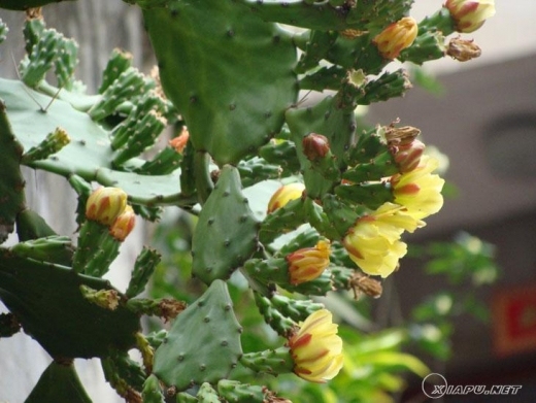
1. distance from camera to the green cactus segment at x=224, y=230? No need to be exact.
about 123 centimetres
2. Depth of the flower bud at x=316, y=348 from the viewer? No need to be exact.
about 118 centimetres
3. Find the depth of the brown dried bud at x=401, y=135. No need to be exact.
about 118 centimetres
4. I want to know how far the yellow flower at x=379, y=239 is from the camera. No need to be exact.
about 119 centimetres
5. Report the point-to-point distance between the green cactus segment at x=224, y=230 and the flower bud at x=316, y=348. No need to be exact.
about 12 centimetres
